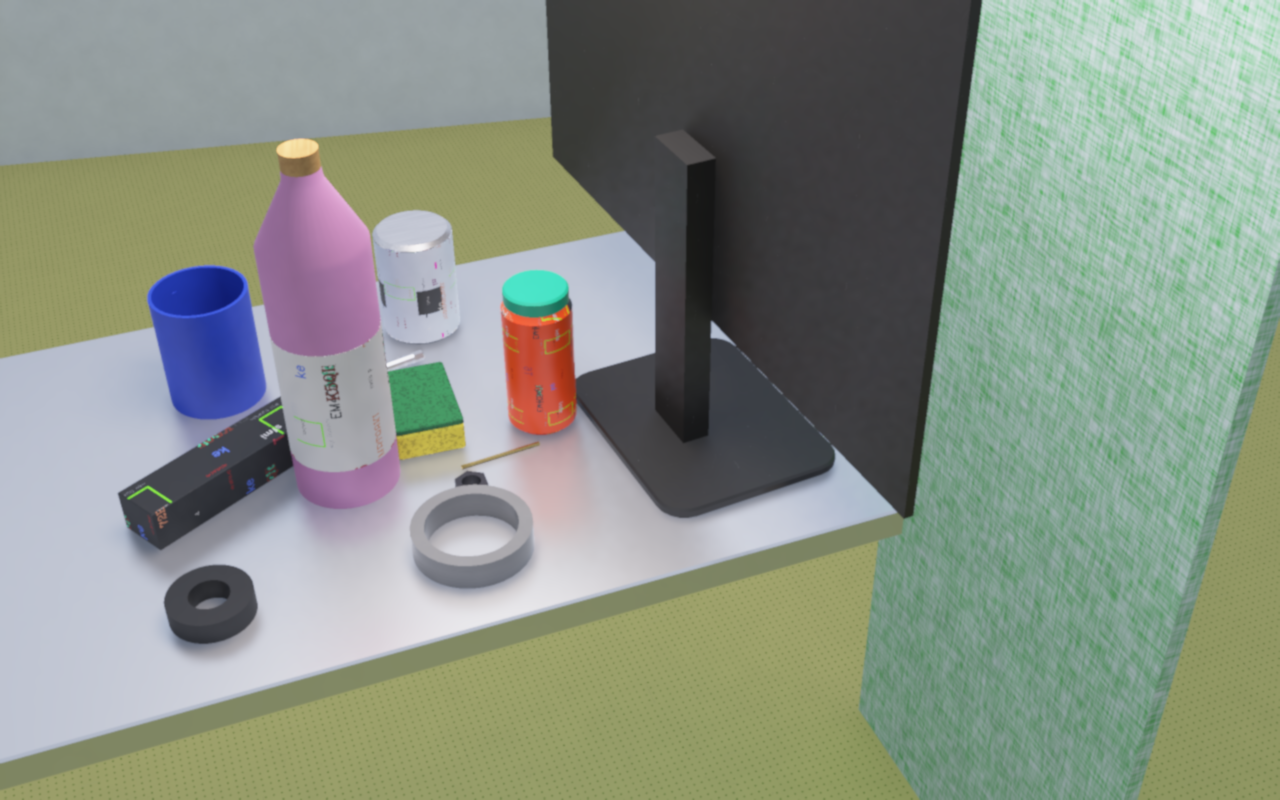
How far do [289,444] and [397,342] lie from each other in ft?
0.666

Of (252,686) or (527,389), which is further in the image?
(527,389)

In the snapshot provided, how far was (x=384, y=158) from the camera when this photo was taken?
3.764m

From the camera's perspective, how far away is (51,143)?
147.15 inches

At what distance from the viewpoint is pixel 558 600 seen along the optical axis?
1.163 m

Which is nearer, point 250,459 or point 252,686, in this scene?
point 252,686

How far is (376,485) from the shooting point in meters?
1.252

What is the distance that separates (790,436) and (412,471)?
330mm

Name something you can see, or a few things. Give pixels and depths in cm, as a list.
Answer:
- jar (538, 351): 127.1 cm

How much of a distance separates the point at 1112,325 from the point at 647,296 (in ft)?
1.504

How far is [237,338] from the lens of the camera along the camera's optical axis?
132.2cm

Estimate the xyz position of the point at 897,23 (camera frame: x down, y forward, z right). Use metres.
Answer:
(-0.223, 0.889, 0.153)

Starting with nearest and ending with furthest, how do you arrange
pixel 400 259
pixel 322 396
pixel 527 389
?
pixel 322 396 < pixel 527 389 < pixel 400 259

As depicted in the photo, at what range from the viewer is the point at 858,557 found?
2.566 meters

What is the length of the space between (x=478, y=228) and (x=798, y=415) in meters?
2.242

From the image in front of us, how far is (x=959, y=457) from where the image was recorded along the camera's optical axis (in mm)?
1815

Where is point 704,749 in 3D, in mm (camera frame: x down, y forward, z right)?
(520, 2230, 96)

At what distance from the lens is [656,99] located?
1.226 metres
